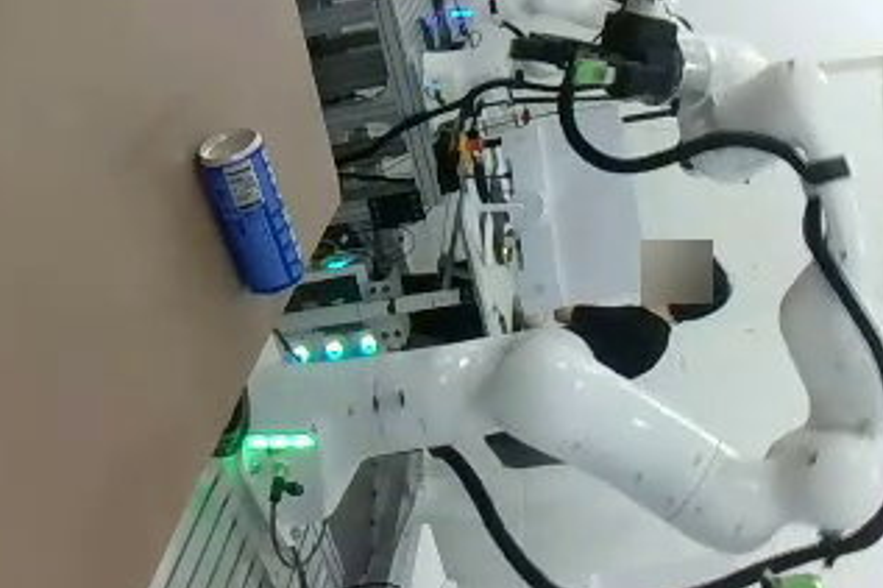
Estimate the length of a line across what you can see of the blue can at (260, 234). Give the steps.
Real span ≈ 13.2 cm
Edges: (222, 135), (281, 289)
Span in the image = √((281 − 222)² + (289 − 135)²) = 165 px
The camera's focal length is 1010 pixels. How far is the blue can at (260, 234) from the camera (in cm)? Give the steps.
Distance = focal length × real span / span in the image = 1010 × 13.2 / 165 = 80.8 cm
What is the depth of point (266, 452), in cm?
101.9
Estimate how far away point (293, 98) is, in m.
0.982
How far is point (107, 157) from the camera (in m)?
0.606
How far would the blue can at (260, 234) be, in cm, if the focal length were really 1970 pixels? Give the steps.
Distance = focal length × real span / span in the image = 1970 × 13.2 / 165 = 157.6 cm
